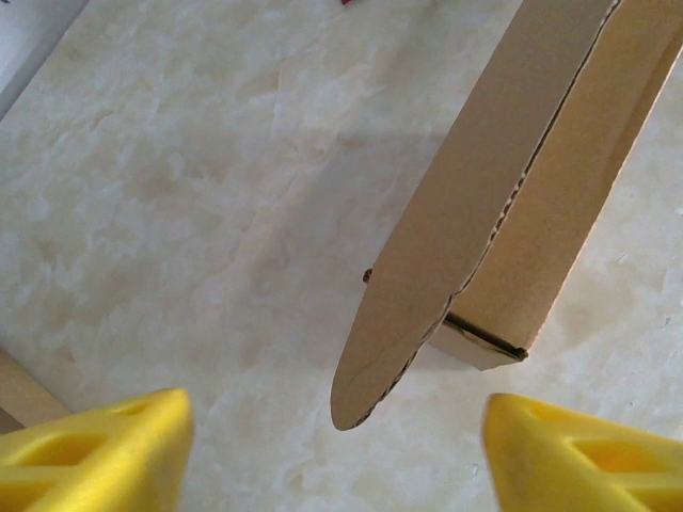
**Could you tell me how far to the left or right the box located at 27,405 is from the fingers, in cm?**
My estimate is 21.5cm to the left.

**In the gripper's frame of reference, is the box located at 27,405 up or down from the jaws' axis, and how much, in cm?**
It's 14.6cm down.

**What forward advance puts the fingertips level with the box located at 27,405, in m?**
Close to 0.143m.

